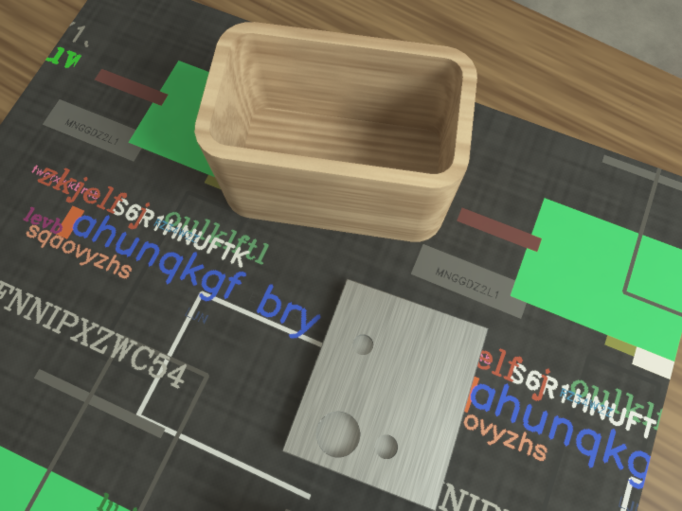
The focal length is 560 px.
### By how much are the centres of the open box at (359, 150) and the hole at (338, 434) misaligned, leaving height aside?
6 inches

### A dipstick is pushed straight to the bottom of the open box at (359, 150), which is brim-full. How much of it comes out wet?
3 inches

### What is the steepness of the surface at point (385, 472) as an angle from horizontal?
0°

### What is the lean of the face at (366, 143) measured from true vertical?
90°

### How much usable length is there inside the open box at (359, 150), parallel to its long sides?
5 inches

